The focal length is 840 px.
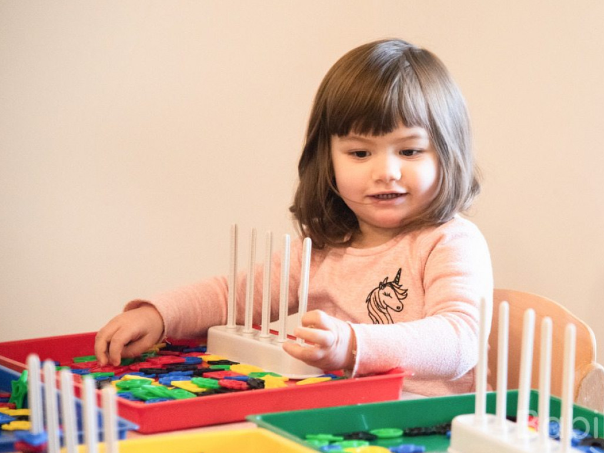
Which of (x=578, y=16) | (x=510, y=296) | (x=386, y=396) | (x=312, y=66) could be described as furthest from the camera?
(x=312, y=66)

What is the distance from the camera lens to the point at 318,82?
1.74m

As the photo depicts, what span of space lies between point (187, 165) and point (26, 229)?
333 millimetres

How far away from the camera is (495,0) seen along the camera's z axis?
1594 millimetres

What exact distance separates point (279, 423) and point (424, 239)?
1.62ft

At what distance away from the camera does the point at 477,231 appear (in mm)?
1060

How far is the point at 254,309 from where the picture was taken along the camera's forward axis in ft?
3.74

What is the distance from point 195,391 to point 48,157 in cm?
96

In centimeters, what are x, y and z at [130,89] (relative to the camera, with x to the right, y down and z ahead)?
(-33, -27, 163)

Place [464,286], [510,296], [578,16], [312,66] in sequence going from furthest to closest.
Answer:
1. [312,66]
2. [578,16]
3. [510,296]
4. [464,286]

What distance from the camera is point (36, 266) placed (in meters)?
1.59

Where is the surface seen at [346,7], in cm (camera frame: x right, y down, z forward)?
(9, -45, 174)

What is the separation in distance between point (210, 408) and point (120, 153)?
104cm

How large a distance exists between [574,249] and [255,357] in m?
0.82

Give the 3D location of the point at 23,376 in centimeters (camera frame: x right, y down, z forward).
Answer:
(-25, 13, 75)

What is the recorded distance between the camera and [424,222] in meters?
1.07

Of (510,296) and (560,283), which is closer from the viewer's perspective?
(510,296)

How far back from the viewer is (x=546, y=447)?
0.52 m

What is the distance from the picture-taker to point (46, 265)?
160 cm

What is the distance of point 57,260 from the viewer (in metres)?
1.61

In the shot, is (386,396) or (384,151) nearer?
(386,396)

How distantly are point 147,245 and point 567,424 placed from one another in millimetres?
1270

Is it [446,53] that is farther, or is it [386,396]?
[446,53]
